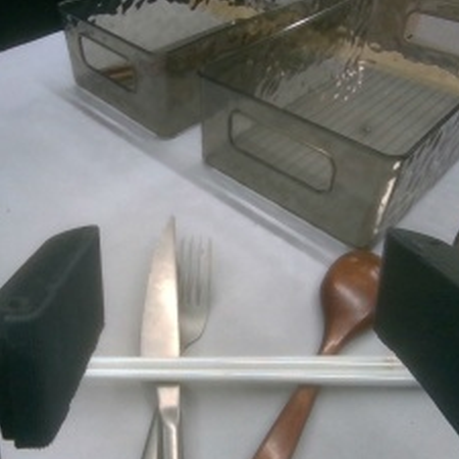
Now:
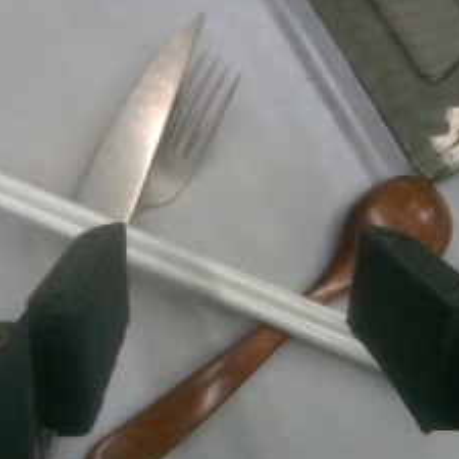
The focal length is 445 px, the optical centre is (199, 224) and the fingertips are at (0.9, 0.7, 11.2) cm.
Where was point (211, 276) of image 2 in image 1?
[248, 365]
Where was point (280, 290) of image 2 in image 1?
[301, 357]
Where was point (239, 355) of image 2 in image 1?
[291, 412]
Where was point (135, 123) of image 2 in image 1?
[158, 294]
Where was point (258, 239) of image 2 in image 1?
[270, 334]
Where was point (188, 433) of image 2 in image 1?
out of view
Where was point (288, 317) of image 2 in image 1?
[314, 372]
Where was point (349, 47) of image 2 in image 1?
[272, 194]
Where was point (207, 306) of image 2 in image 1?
[256, 390]
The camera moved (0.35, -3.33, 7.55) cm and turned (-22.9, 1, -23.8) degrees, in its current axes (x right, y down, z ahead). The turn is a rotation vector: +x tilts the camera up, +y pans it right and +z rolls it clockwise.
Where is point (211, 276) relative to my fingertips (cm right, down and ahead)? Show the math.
Match in image 1: (248, 365)
Lens distortion: small
Without the rotation = (248, 365) rotated by (22.9, -1, 23.8) degrees = (216, 193)
Parallax in y = 193 - 276 = -83 px
Pixels from centre = 193 - 224 = -31 px
Depth = (focal length * move down - pixels from centre * move ahead) / parallax = (445 * (-3.33) - (-31) * 7.55) / (-83) = (-1481.85 - (-234.05)) / (-83) = -1247.8 / (-83) = 15.0 cm
Right of the camera = (x - centre x) * depth / focal length = (211 - 199) * 15.0 / 445 = 0.4 cm
Down from the camera = (y - centre y) * depth / focal length = (276 - 224) * 15.0 / 445 = 1.8 cm
Offset = (right, down, depth) - fingertips = (0.4, 1.8, 15.0) - (0.9, 0.7, 11.2) = (-0.5, 1.1, 3.8) cm
Between the fingers? no
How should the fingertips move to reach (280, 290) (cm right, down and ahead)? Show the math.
Match in image 1: (301, 357)
Lens distortion: small
Without the rotation = (301, 357) rotated by (22.9, -1, 23.8) degrees = (265, 206)
Parallax in y = 206 - 290 = -84 px
Pixels from centre = 206 - 224 = -18 px
Depth = (focal length * move down - pixels from centre * move ahead) / parallax = (445 * (-3.33) - (-18) * 7.55) / (-84) = (-1481.85 - (-135.9)) / (-84) = -1345.95 / (-84) = 16.0 cm
Right of the camera = (x - centre x) * depth / focal length = (280 - 199) * 16.0 / 445 = 2.9 cm
Down from the camera = (y - centre y) * depth / focal length = (290 - 224) * 16.0 / 445 = 2.4 cm
Offset = (right, down, depth) - fingertips = (2.9, 2.4, 16.0) - (0.9, 0.7, 11.2) = (2.0, 1.7, 4.8) cm
Between the fingers? no
